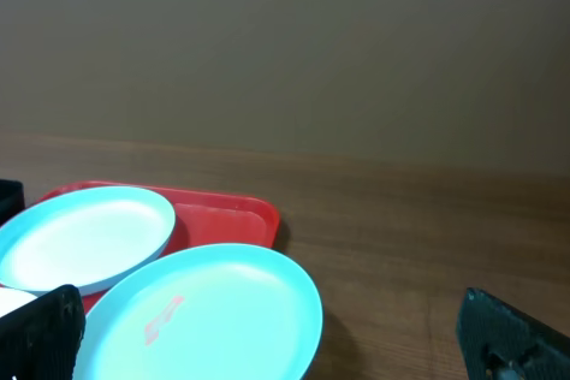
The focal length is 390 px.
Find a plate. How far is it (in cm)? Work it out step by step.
Position in the image: (211, 318)
Edges: (90, 312), (321, 312)
Size in the image = 321 - 90 = 231 px
Real size ≈ 18.1 cm
Distance from the camera = focal length × real size / size in the image = 390 × 18.1 / 231 = 30.6 cm
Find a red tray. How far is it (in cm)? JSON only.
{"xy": [219, 218], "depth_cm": 46.2}
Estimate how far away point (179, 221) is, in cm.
45.7
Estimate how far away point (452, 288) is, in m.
0.362
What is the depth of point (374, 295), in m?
0.354
